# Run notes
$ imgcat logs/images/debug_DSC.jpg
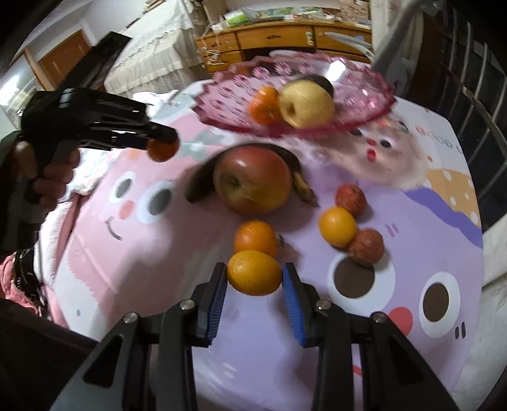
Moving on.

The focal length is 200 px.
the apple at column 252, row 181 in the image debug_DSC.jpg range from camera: 15.3 centimetres
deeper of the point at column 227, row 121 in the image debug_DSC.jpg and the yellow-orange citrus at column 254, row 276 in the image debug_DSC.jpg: the point at column 227, row 121 in the image debug_DSC.jpg
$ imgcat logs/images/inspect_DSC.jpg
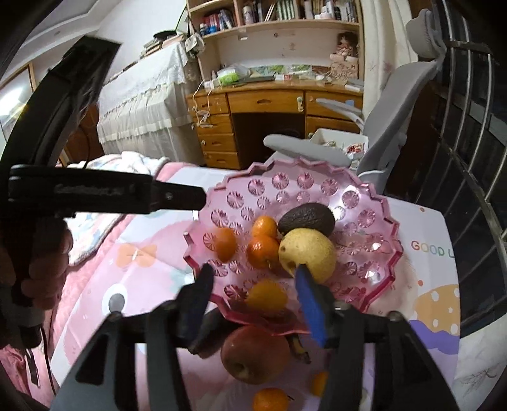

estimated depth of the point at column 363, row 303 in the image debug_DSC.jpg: 13.6 centimetres
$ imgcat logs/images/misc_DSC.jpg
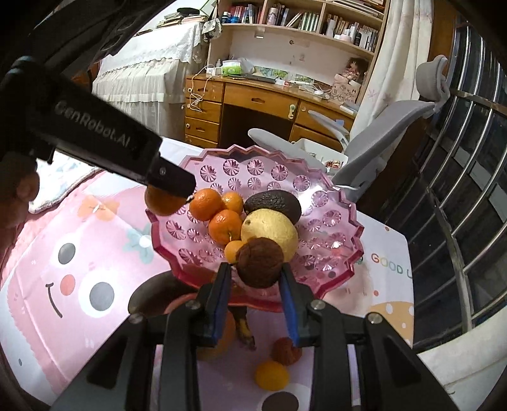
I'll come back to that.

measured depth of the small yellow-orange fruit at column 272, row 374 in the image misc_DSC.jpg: 13.7 centimetres
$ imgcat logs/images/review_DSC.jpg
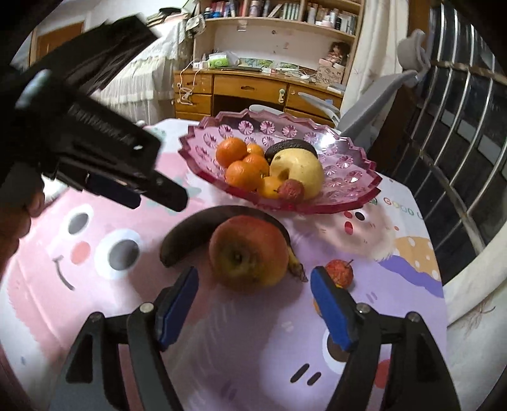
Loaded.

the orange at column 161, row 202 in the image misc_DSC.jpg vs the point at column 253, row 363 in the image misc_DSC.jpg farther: the point at column 253, row 363 in the image misc_DSC.jpg
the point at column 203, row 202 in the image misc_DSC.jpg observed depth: 23.6 centimetres
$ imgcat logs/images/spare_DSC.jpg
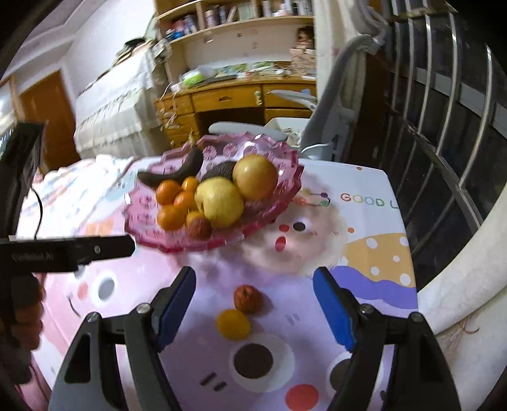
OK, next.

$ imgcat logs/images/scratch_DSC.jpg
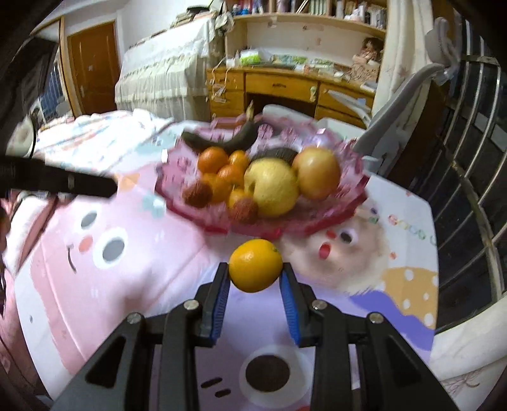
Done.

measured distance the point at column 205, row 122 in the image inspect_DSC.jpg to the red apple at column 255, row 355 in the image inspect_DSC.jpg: 143.0 centimetres
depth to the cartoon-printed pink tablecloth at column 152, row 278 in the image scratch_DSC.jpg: 19.5 centimetres
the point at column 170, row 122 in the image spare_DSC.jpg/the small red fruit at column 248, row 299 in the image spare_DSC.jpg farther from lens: the point at column 170, row 122 in the image spare_DSC.jpg
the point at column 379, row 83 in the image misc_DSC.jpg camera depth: 56.6 centimetres
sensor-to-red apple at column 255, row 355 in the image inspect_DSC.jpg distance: 14.1 centimetres
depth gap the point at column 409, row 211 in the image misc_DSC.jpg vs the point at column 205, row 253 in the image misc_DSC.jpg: 32.6 centimetres
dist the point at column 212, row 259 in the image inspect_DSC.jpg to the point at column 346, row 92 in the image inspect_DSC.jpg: 105.7 centimetres
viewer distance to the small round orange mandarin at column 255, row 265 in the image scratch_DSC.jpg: 10.6 centimetres
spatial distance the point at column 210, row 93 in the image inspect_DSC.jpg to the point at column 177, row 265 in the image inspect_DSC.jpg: 120.8 centimetres
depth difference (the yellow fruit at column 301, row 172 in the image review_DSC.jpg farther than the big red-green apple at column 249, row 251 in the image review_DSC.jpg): 7.2 centimetres
